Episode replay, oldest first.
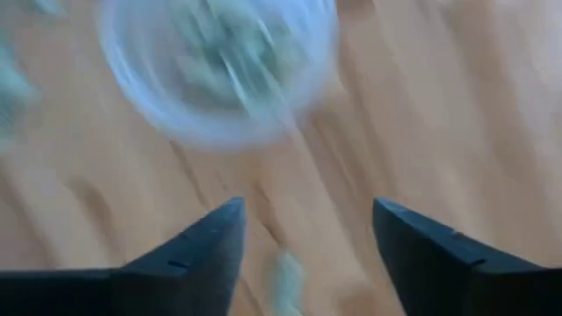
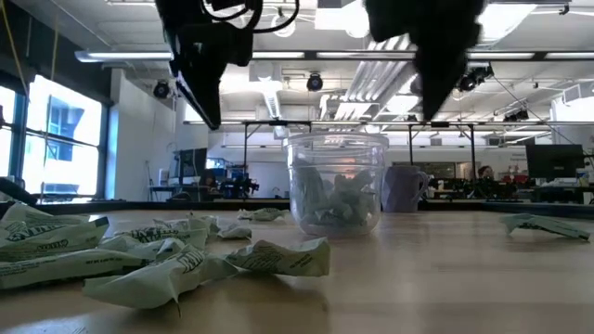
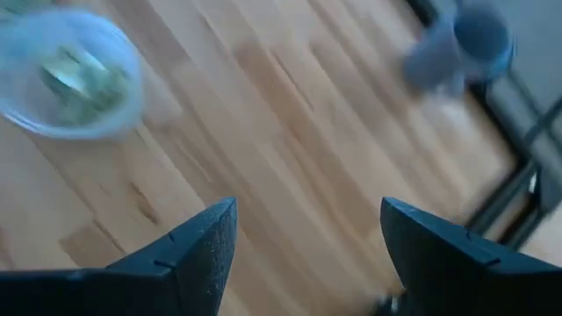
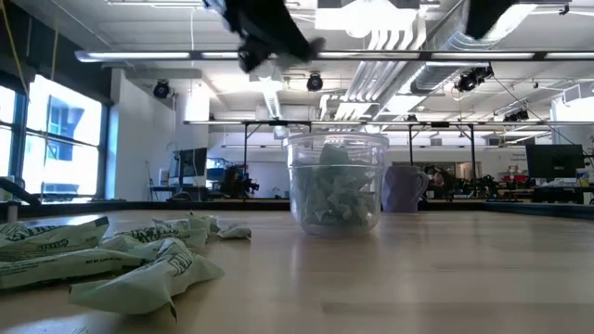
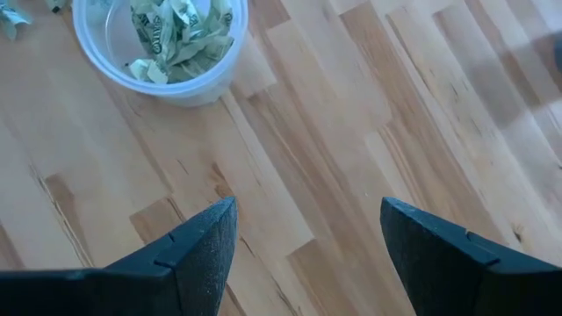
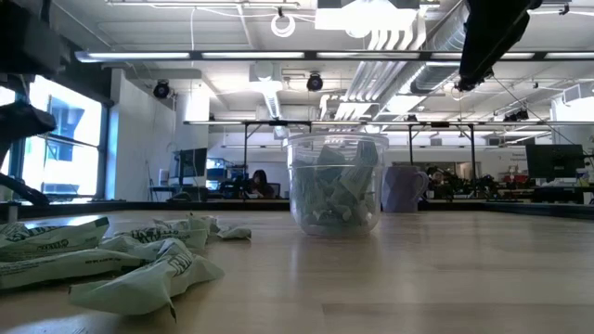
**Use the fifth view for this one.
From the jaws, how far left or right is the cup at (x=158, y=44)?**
3.9 inches left, more or less.

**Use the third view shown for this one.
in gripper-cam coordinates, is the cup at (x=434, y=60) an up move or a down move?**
Needs to go up.

